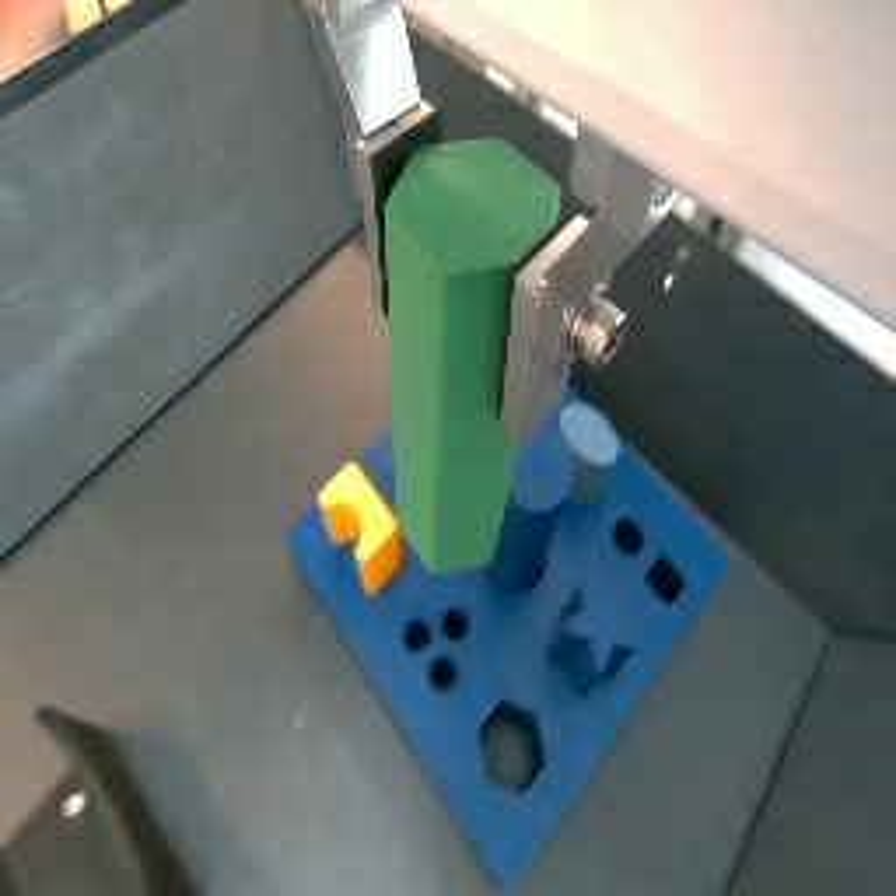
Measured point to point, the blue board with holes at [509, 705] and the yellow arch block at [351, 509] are 14.2 centimeters apart.
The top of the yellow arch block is 10.0 centimeters above the work surface.
